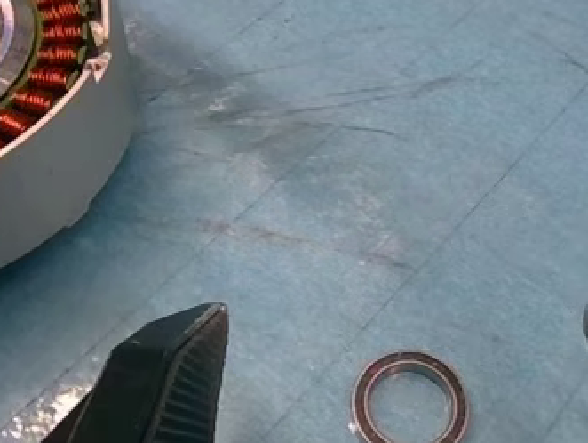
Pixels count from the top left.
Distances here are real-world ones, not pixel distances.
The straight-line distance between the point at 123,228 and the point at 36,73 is 3.4 centimeters.
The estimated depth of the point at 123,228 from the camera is 14.5 centimeters.
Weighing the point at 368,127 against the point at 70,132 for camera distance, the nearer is the point at 70,132.
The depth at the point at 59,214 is 12.9 centimeters.
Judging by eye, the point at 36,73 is 13.4 centimeters from the camera.
